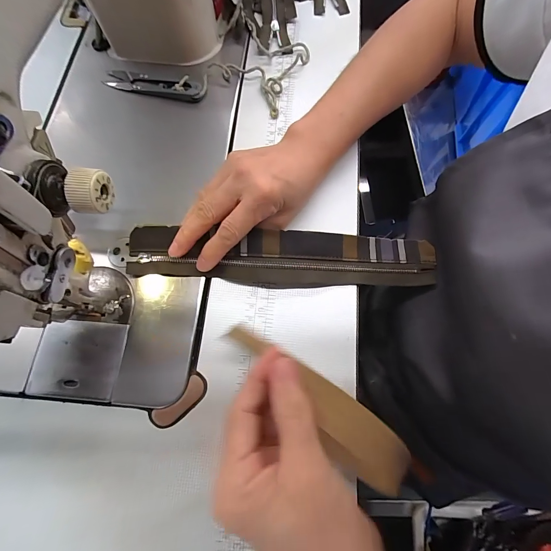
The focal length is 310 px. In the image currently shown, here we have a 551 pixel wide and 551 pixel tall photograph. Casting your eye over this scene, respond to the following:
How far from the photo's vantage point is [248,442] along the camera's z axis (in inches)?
6.27

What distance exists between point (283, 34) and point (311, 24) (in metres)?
0.044

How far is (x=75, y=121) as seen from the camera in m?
0.307

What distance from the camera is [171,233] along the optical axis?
25.4 centimetres

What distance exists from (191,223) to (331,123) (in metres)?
0.142

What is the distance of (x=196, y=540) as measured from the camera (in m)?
0.203

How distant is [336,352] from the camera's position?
9.39 inches

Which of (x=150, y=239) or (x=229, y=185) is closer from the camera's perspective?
(x=229, y=185)

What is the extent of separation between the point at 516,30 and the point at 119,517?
434 millimetres

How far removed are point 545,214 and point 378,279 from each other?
115 mm

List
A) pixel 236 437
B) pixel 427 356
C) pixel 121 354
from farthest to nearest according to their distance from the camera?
pixel 427 356
pixel 121 354
pixel 236 437

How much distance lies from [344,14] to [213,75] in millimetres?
172

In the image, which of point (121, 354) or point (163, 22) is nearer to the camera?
point (121, 354)

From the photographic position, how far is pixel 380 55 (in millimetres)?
262

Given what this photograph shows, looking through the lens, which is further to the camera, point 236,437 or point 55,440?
point 55,440

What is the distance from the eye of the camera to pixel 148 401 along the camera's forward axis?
22.8cm

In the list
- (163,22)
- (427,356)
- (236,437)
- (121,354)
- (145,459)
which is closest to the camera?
(236,437)

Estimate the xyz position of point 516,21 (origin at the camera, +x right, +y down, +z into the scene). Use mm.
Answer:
(173, -182, 217)

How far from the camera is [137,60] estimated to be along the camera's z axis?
0.321 meters

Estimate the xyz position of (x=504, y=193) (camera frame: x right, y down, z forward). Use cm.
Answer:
(13.3, -4.7, 17.7)

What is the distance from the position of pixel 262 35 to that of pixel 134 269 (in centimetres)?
28.1

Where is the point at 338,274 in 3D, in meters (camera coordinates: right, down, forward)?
(0.052, -0.001, 0.253)

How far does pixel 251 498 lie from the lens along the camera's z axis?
0.144 metres
